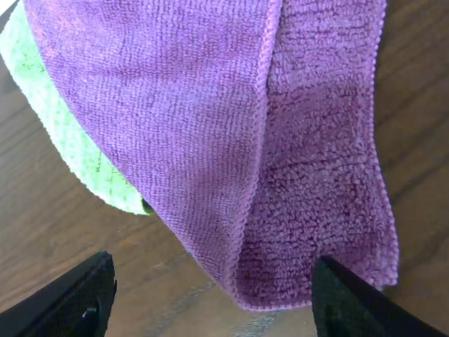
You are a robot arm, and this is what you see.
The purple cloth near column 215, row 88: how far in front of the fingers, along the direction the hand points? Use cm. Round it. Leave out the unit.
5
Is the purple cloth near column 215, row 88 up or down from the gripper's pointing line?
up
